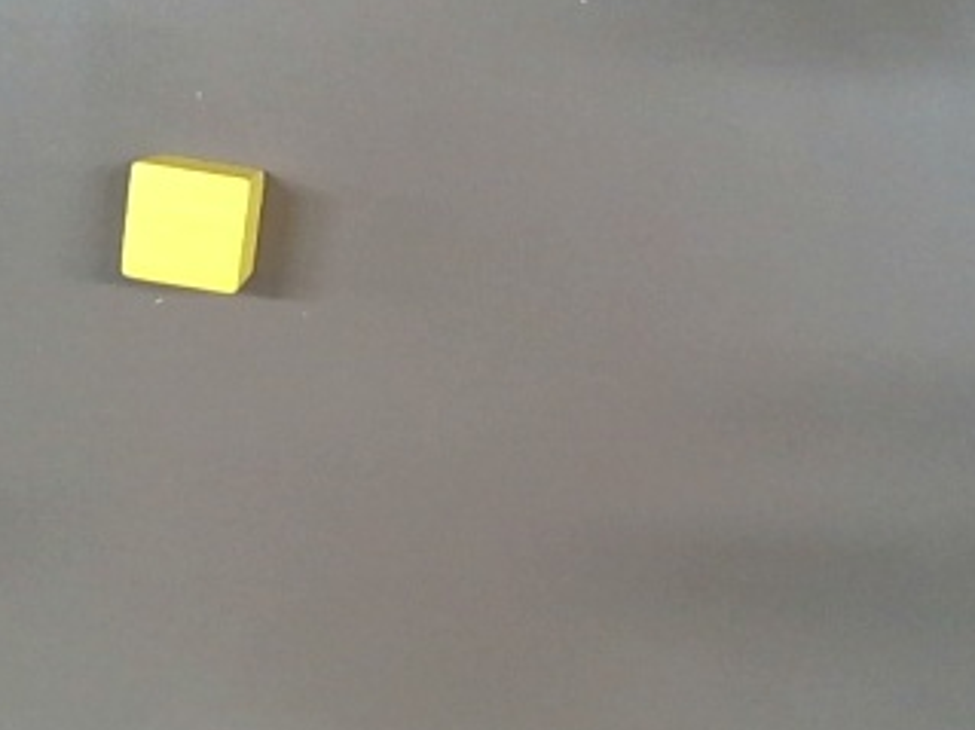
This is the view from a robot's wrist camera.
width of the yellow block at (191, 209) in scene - 5.3 cm
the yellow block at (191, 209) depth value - 49.0 cm
